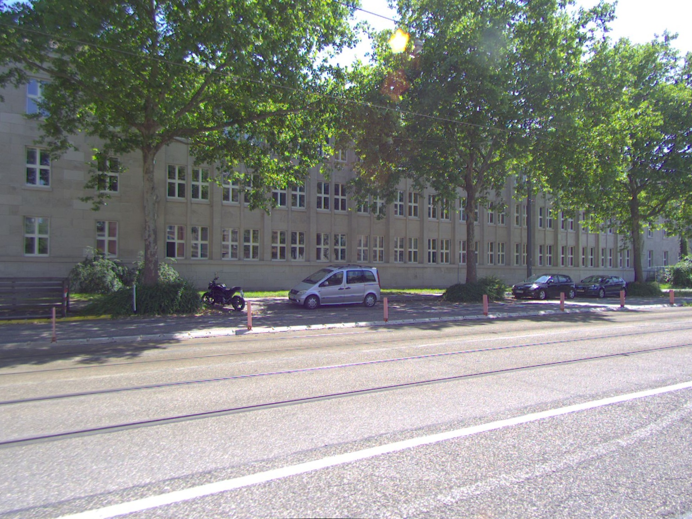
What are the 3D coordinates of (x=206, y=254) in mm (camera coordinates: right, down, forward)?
(-8532, -298, 25746)

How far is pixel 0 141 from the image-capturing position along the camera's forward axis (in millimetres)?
20760

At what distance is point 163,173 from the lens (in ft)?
81.3

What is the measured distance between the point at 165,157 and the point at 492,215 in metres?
27.5

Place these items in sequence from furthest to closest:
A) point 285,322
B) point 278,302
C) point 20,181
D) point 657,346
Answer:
1. point 20,181
2. point 278,302
3. point 285,322
4. point 657,346

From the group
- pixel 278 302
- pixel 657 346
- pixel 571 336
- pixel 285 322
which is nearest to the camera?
pixel 657 346

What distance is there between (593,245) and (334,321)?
142ft

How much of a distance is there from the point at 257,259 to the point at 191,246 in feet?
23.1

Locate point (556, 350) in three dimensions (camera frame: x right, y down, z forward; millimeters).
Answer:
(3688, 1545, 7633)

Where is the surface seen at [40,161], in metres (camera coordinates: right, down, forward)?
(-16.11, -4.97, 21.74)

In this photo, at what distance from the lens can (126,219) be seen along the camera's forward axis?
2355 centimetres

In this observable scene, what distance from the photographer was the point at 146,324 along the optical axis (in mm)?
10365

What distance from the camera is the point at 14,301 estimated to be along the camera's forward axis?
1413 cm

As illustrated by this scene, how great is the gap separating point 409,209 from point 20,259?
25.6 metres

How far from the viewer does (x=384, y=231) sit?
32.7 metres

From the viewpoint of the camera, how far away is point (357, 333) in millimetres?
9329

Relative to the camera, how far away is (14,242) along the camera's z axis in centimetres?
2100

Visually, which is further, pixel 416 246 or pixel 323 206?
pixel 416 246

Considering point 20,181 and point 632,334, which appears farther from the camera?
point 20,181

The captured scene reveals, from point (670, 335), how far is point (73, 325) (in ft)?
45.6

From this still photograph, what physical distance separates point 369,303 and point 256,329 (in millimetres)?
10009

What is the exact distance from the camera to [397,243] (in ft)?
122

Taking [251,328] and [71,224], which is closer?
[251,328]
